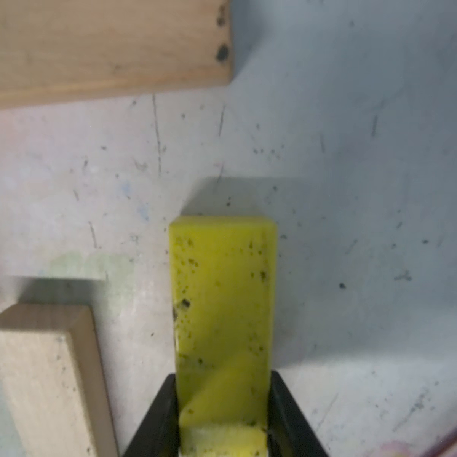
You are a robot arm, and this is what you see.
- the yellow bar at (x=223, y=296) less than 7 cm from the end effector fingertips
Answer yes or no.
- yes
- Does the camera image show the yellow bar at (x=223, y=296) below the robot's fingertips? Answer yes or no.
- no
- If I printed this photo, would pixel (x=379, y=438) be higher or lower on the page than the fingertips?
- lower
